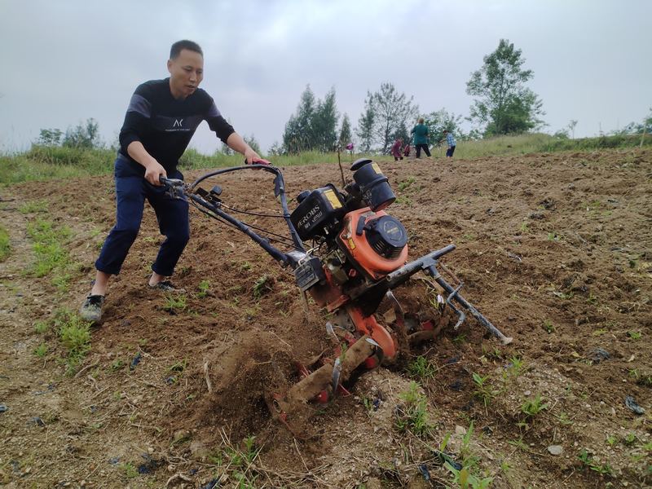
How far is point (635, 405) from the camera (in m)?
2.124
